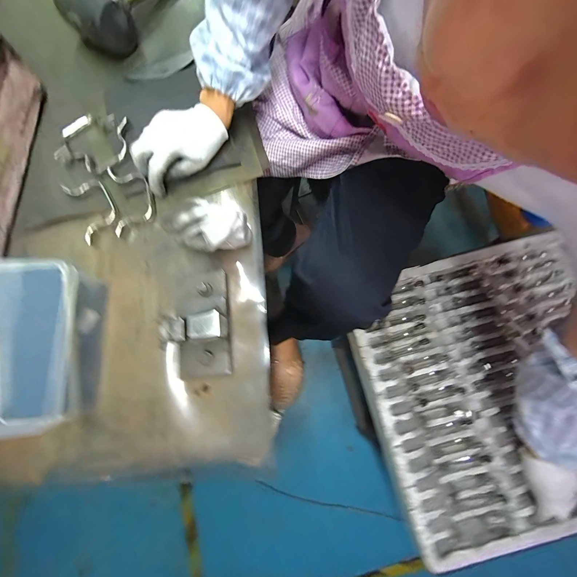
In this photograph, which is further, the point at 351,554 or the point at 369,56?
the point at 351,554

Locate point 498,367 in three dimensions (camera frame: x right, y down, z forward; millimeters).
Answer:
(453, 172, 564)

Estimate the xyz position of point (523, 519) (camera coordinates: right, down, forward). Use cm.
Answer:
(43.3, 42.6, 48.1)

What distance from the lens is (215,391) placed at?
12.79 inches

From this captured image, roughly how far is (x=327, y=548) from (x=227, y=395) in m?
1.14

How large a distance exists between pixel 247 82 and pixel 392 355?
1.896 ft

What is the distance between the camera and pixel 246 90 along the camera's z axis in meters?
0.35

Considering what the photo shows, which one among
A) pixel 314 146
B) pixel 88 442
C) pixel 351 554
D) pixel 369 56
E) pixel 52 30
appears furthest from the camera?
pixel 351 554

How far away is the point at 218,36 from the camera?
0.33 meters

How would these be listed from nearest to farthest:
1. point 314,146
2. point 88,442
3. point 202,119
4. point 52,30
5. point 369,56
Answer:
1. point 369,56
2. point 88,442
3. point 202,119
4. point 314,146
5. point 52,30

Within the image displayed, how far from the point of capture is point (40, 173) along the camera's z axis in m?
0.41

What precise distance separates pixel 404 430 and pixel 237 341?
1.367 feet

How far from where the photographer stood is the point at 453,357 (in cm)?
54.9

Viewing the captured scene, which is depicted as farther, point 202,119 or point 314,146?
point 314,146

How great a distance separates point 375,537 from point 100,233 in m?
1.33

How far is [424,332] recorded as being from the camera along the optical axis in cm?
59.2

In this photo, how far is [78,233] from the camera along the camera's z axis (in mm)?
377

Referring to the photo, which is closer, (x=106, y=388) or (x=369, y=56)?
(x=369, y=56)

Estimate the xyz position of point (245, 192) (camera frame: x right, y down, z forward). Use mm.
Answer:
(-67, -147, 400)

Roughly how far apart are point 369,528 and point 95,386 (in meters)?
1.19

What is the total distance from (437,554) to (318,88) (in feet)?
2.69

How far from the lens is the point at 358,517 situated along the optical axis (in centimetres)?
104.4

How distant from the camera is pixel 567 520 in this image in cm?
46.9
